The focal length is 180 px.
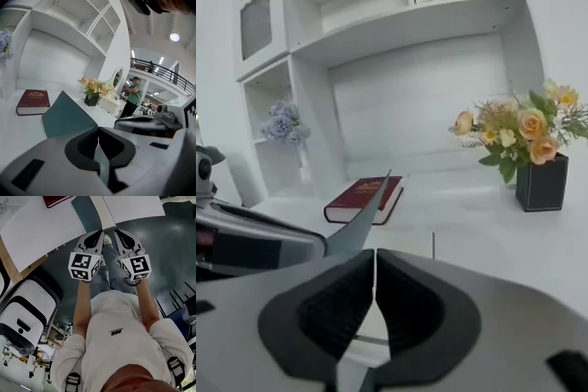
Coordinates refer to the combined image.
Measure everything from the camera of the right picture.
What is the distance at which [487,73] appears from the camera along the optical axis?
53.4cm

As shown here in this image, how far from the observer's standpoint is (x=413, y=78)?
597 millimetres

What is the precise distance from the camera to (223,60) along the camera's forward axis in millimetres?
703

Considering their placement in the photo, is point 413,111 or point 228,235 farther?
point 413,111

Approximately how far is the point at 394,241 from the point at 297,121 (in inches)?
17.59

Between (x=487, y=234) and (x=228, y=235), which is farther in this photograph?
(x=487, y=234)

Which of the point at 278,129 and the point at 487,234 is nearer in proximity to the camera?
the point at 487,234

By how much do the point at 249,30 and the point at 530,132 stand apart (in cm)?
90.4

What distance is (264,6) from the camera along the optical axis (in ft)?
1.106

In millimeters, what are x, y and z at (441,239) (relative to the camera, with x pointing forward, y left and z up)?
(351, -95, -84)

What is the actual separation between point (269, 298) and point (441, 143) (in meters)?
0.711

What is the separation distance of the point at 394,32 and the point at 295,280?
651mm

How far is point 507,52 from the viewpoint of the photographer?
451 mm

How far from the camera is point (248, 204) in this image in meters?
1.147

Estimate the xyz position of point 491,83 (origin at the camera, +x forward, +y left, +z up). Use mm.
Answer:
(547, -378, 393)

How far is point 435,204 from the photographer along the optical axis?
48.0cm

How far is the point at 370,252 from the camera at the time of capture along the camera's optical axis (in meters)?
0.110
